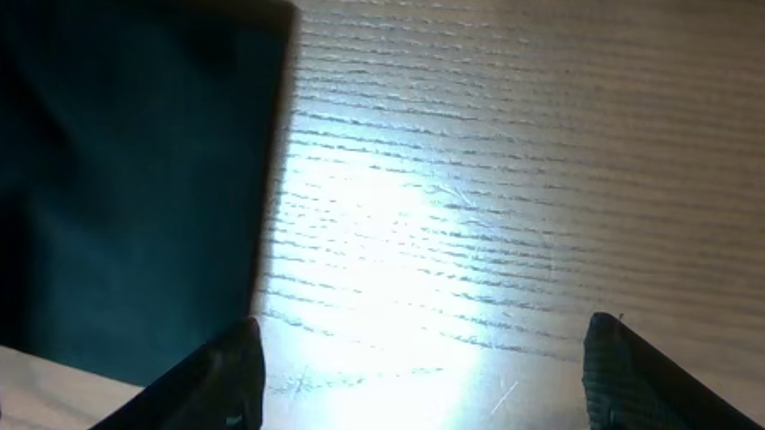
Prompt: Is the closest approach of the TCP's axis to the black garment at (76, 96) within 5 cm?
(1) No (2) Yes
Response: 1

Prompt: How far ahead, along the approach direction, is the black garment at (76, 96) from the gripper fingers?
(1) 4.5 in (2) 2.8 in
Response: 1

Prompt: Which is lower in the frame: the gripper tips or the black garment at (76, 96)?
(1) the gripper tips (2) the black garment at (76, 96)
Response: 1

